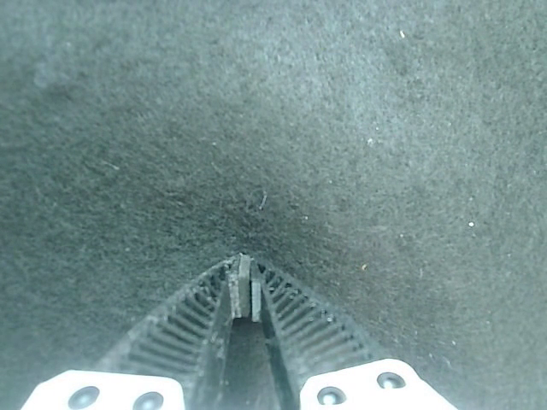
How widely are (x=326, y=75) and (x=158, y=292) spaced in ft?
0.308

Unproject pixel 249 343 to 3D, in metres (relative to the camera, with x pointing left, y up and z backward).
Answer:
(0.007, -0.050, -0.136)

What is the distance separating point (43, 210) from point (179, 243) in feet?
0.148

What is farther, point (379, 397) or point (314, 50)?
point (314, 50)

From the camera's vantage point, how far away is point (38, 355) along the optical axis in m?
0.130

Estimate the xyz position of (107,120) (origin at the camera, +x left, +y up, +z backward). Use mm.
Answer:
(54, 26, -130)

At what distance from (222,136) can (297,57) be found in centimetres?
3.8

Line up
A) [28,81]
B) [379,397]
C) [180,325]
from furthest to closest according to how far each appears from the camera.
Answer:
1. [28,81]
2. [180,325]
3. [379,397]

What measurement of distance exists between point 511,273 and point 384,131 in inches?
2.65

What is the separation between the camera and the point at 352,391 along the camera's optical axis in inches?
3.21

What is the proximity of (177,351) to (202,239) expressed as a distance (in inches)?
1.74

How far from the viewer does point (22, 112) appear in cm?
12.7

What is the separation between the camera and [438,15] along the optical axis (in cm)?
13.6

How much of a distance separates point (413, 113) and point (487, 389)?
103 millimetres

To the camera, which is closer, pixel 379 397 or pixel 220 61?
pixel 379 397

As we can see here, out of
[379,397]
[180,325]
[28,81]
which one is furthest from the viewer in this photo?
[28,81]

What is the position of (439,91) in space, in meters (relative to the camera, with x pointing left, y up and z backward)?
(-0.061, 0.038, -0.139)

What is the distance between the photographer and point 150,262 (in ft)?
0.429

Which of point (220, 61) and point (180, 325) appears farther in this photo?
point (220, 61)

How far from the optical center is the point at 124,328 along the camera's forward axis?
0.429ft

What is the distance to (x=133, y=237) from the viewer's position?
0.131m

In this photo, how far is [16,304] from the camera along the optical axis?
0.128m

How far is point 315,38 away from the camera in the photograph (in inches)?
5.28
